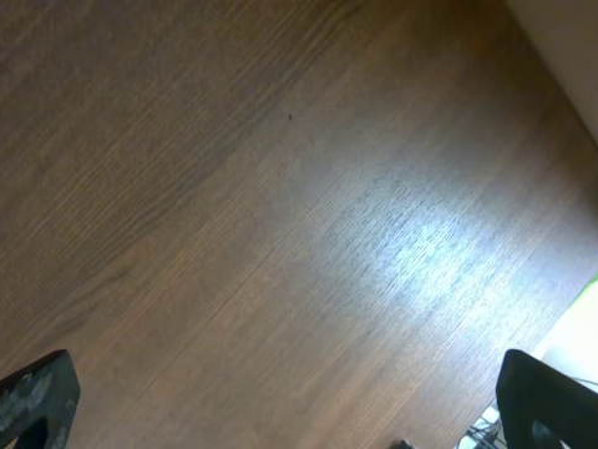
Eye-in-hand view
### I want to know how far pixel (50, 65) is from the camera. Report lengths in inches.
10.3

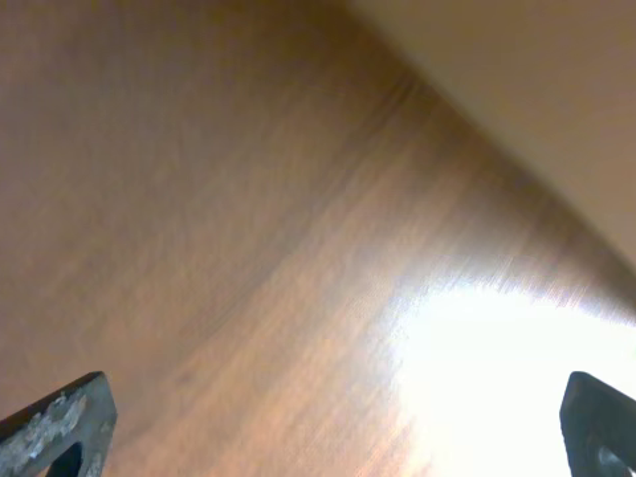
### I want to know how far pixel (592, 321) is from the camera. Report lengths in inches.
18.3

